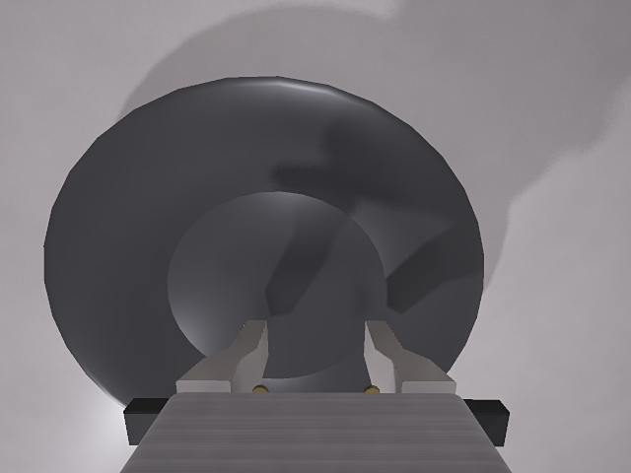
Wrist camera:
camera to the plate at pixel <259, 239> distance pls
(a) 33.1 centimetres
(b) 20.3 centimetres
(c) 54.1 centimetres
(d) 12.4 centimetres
d
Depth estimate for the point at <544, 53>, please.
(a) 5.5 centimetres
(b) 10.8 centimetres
b
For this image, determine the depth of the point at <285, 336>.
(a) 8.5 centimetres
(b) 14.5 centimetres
b
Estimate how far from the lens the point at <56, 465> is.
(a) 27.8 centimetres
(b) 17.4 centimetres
b
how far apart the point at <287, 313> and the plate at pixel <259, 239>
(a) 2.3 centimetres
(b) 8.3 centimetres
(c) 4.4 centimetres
c
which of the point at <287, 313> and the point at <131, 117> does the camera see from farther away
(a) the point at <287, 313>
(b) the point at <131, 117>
a
